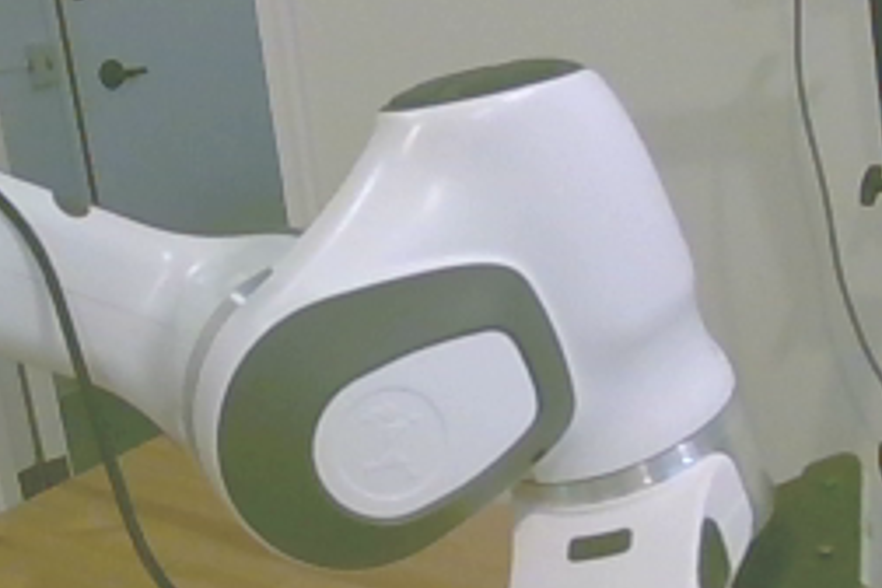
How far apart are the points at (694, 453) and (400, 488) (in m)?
0.105
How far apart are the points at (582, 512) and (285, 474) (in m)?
0.110
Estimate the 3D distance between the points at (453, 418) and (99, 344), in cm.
15.5
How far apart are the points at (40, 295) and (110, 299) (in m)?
0.025
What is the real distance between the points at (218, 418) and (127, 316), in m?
0.108
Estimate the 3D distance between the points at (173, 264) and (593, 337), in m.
0.162
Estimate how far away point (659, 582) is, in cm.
41.6
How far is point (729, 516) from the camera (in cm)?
44.4
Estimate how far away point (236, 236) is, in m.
0.525
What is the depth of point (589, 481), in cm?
44.5
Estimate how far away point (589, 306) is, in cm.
42.6
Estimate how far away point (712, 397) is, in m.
0.451
